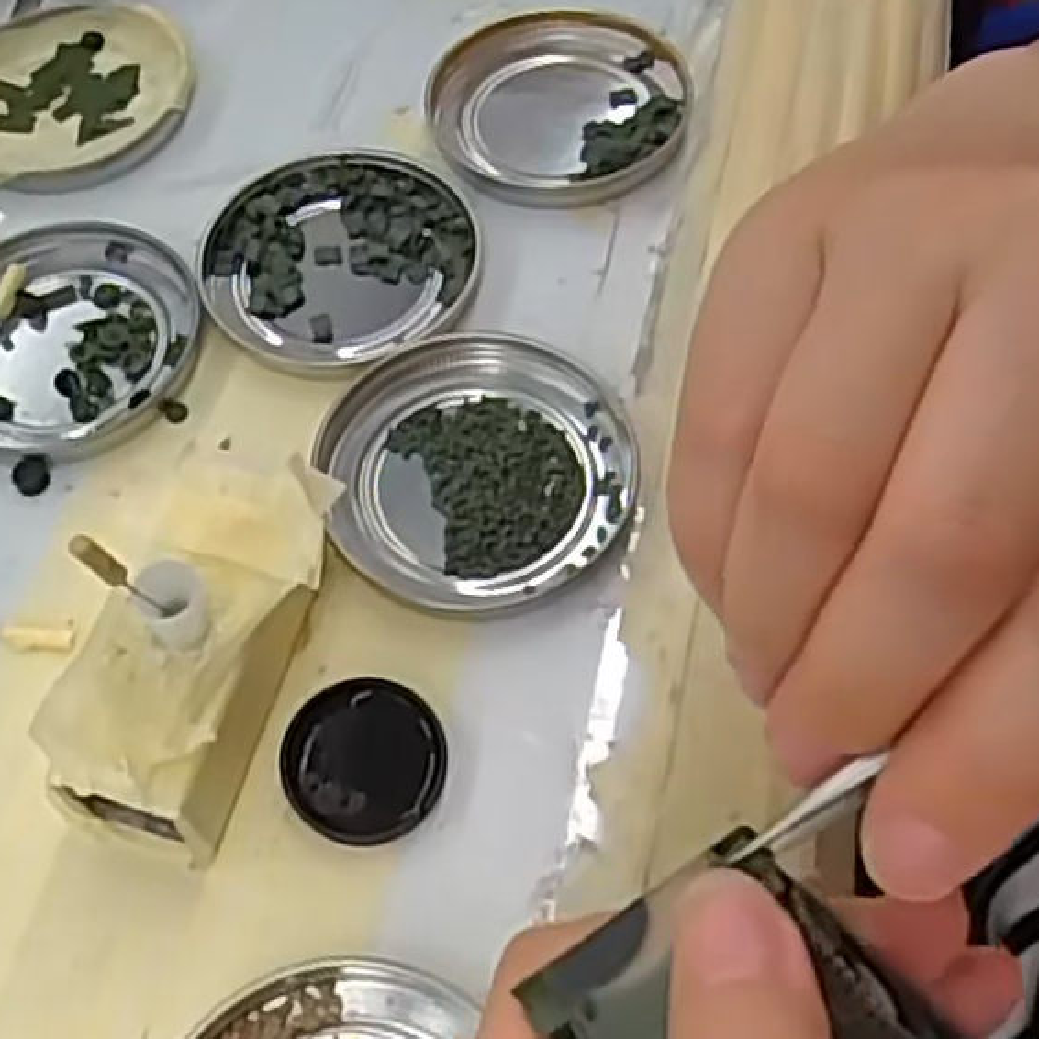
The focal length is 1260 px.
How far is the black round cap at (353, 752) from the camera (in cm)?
27.9
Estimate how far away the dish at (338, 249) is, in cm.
36.2
